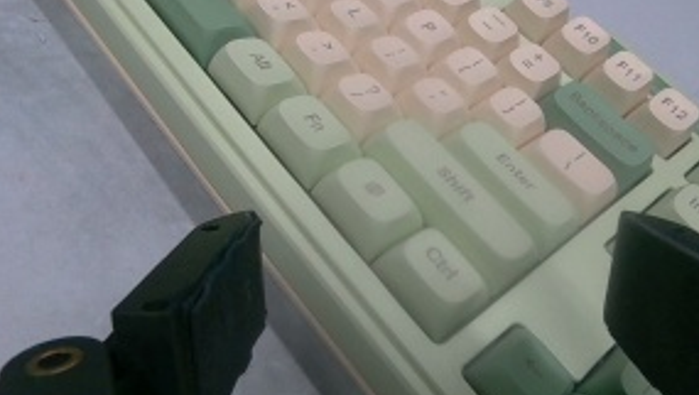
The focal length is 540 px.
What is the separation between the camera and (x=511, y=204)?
0.13m

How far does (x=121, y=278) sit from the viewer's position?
0.421 ft

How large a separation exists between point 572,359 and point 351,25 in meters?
0.11

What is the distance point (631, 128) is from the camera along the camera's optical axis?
15.4 cm

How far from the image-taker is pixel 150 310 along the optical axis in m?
0.07

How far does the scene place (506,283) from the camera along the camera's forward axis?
0.400 ft

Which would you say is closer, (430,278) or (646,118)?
(430,278)

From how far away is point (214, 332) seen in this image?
7.3 centimetres

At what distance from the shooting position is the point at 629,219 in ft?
0.29

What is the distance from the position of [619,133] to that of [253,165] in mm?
105

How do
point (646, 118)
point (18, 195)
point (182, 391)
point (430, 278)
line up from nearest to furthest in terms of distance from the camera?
point (182, 391), point (430, 278), point (18, 195), point (646, 118)

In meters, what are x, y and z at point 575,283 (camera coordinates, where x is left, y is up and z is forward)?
(-0.056, -0.021, 0.128)

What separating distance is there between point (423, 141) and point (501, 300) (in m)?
0.04

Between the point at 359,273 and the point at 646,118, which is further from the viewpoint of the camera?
the point at 646,118

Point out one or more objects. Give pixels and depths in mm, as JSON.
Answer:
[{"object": "Ctrl key", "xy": [430, 278], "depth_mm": 114}]

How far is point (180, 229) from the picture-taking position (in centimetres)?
14.0

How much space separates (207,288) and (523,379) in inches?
2.68

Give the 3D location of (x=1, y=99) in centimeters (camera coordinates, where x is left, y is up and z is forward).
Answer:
(9.2, 2.6, 15.1)
